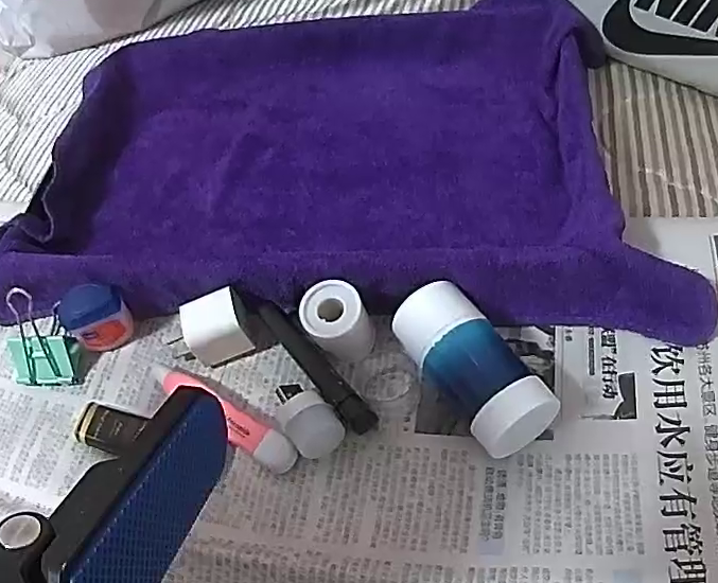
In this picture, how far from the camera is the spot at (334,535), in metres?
0.259 m

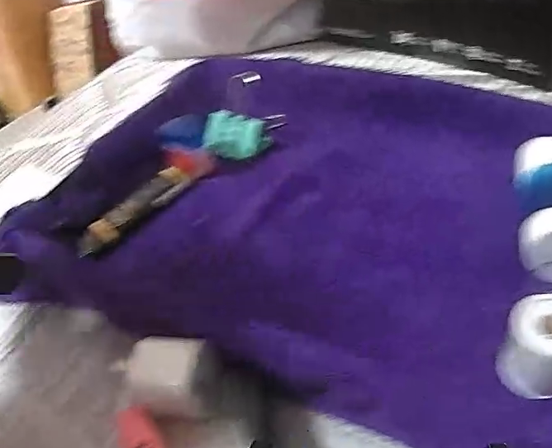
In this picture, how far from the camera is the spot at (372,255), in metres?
0.242 m

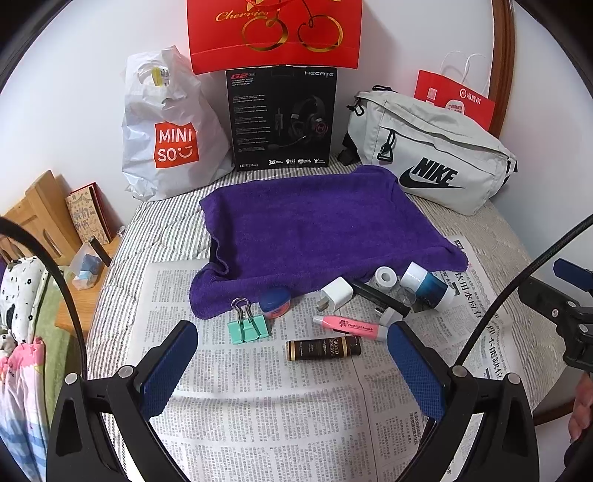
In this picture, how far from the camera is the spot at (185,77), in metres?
0.245 m

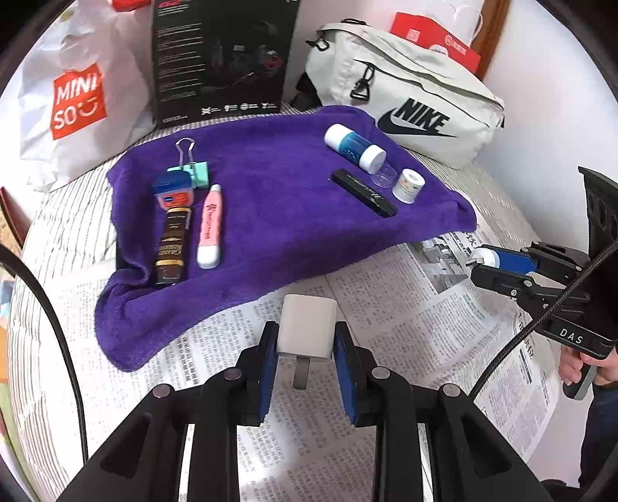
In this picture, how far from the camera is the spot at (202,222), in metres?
0.179 m

